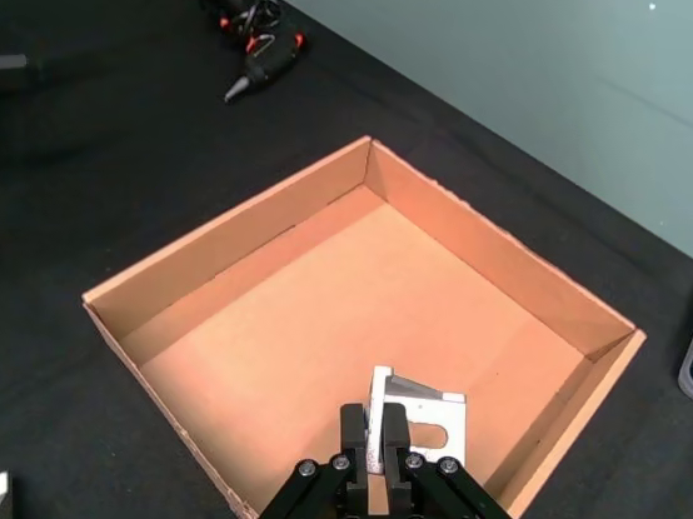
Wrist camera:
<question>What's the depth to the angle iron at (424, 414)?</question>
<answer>Approx. 6.1 inches.</answer>
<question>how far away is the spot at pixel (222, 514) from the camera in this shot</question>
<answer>Approx. 8.6 inches.</answer>
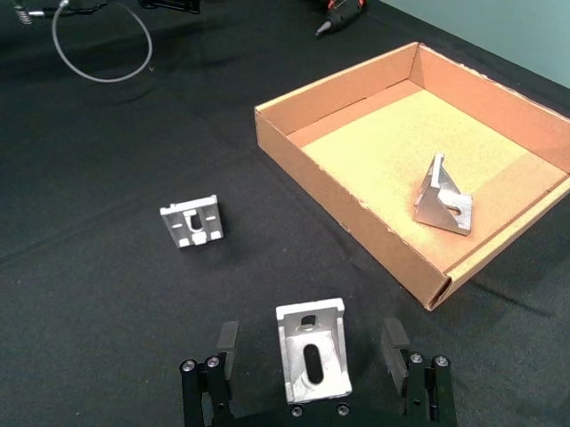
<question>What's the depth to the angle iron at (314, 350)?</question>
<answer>Approx. 7.9 inches.</answer>
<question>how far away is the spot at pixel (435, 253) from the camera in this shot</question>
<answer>Approx. 9.8 inches.</answer>
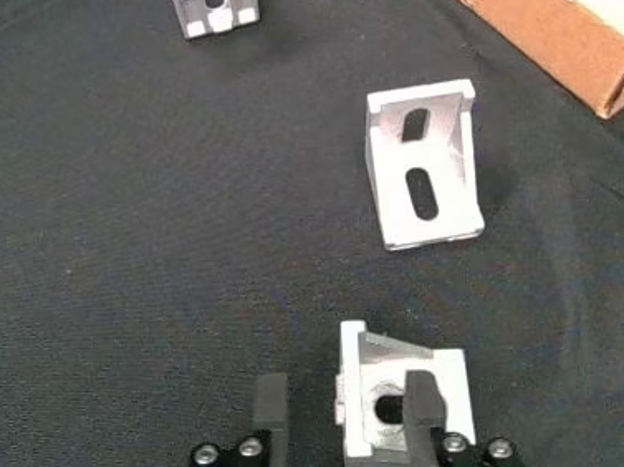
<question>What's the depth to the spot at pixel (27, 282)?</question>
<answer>Approx. 9.1 inches.</answer>
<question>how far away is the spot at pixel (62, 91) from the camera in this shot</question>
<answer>Approx. 10.5 inches.</answer>
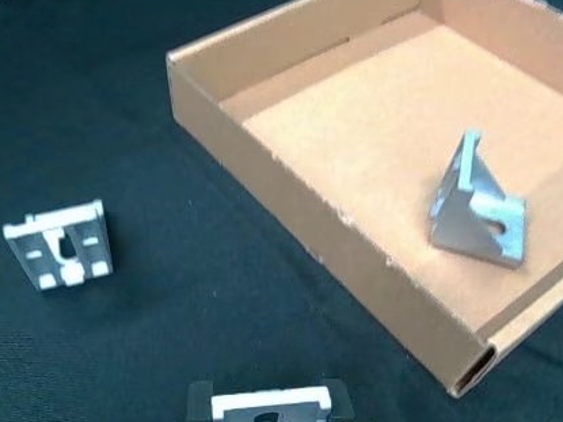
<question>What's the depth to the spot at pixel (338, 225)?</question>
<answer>Approx. 8.5 inches.</answer>
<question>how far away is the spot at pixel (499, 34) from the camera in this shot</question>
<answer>Approx. 13.6 inches.</answer>
